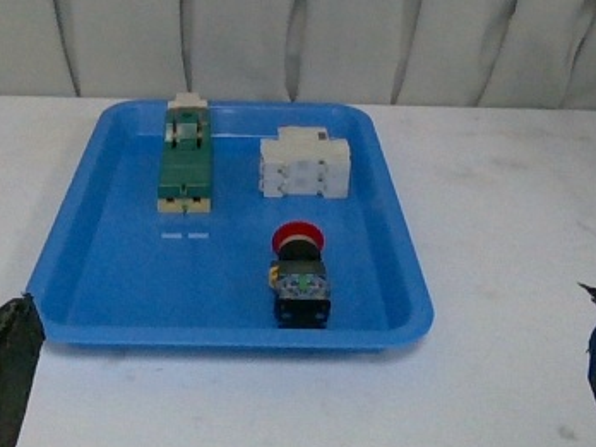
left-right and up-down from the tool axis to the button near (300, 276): right: 30 mm, then down: 229 mm
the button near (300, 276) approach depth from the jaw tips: 283 mm
